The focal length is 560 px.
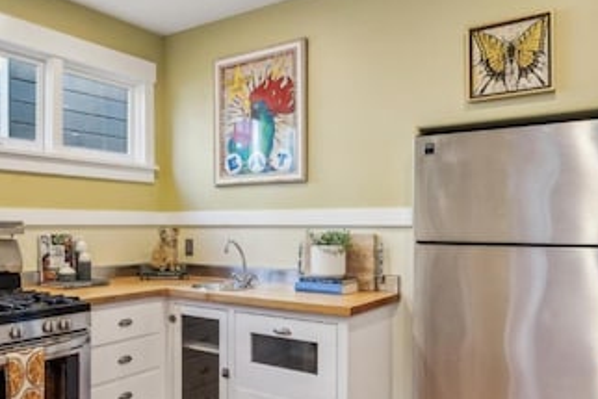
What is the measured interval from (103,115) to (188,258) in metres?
1.09

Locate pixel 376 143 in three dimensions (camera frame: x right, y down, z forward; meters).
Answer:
(0.37, -0.28, 3.05)

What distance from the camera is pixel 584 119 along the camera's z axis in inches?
101

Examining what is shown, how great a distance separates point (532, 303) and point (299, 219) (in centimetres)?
124

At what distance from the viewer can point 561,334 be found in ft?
8.08

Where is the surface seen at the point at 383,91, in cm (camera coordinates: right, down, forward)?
(41, -54, 305)

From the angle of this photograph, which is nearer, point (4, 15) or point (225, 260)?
point (4, 15)

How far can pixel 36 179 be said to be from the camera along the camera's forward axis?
115 inches

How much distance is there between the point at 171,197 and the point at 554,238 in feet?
7.58

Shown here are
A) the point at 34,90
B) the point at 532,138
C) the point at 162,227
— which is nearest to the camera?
the point at 532,138

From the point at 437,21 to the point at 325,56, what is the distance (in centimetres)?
60

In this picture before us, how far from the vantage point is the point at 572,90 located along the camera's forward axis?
261cm

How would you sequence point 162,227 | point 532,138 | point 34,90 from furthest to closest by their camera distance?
point 162,227 > point 34,90 > point 532,138

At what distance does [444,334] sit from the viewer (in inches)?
106

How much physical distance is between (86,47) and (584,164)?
2614 mm

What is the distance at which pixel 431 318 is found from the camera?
108 inches

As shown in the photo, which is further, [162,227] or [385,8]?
[162,227]

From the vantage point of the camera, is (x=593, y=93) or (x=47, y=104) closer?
(x=593, y=93)

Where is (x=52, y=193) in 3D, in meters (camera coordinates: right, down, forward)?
(-1.41, -0.03, 3.02)

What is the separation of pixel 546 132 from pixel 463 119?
400 millimetres

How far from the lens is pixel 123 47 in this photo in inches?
139

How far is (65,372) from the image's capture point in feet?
7.44

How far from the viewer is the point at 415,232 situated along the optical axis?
2.81 m
